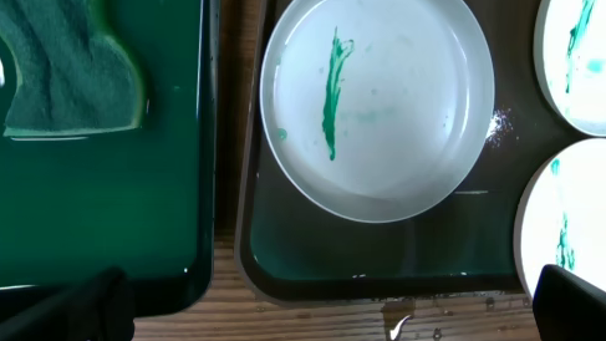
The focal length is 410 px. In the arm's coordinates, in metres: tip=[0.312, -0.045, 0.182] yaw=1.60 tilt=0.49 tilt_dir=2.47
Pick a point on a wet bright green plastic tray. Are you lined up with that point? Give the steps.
Wet bright green plastic tray: pixel (57, 209)
Going straight down, the gripper lands at: (241, 170)
Offset right in the image ≈ -0.109 m
Offset up in the image ≈ -0.022 m
Image right, in the arm's axes = (cos(yaw), sin(yaw)) = (cos(1.60), sin(1.60)) = (-0.029, 1.000)
Image up, in the arm's axes = (-sin(yaw), cos(yaw)) = (-1.000, -0.029)
Move = offset right × image right + offset up × image up = -0.109 × (-0.029, 1.000) + (-0.022) × (-1.000, -0.029) = (0.025, -0.108) m
Target = tip + move = (0.312, -0.045) + (0.025, -0.108) = (0.337, -0.153) m
Length of the move = √(0.025² + (-0.108)²) = 0.111 m
Lined up (within 0.02 m)? 0.111 ≥ 0.02, so no
